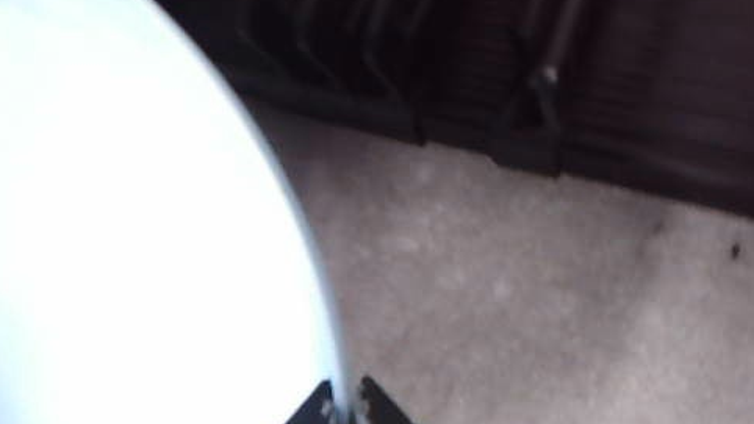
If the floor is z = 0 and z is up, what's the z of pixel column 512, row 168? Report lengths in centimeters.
0.0 cm.

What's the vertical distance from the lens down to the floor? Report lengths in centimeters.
26.1 cm.

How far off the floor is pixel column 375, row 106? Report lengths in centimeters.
2.5 cm.

